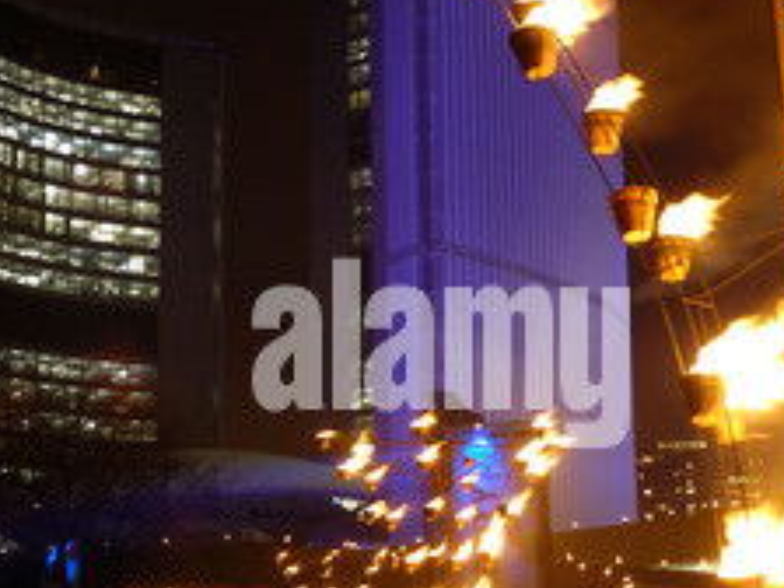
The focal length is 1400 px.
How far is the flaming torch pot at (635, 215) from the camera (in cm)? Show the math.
Edges: (634, 184), (634, 246)
True span ~ 27.3 cm
Span in the image = 246 - 184 = 62 px
Depth = focal length * true span / span in the image = 1400 * 27.3 / 62 = 616.5 cm
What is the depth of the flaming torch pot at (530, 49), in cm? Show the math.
Edges: (533, 24), (533, 81)
True span ~ 25.6 cm
Span in the image = 81 - 24 = 57 px
Depth = focal length * true span / span in the image = 1400 * 25.6 / 57 = 628.8 cm
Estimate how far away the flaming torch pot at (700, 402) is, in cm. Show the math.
Edges: (702, 372), (702, 426)
True span ~ 23.1 cm
Span in the image = 426 - 372 = 54 px
Depth = focal length * true span / span in the image = 1400 * 23.1 / 54 = 598.9 cm
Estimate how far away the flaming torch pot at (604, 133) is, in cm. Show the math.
Edges: (604, 109), (604, 158)
True span ~ 22.5 cm
Span in the image = 158 - 109 = 49 px
Depth = focal length * true span / span in the image = 1400 * 22.5 / 49 = 642.9 cm
